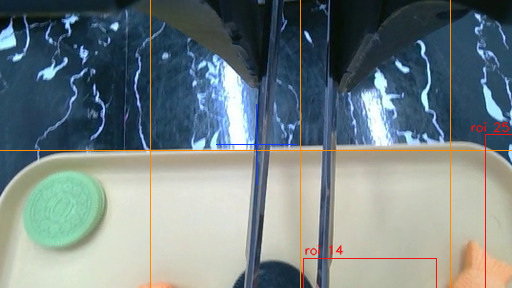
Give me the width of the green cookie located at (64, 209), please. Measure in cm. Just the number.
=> 4.7
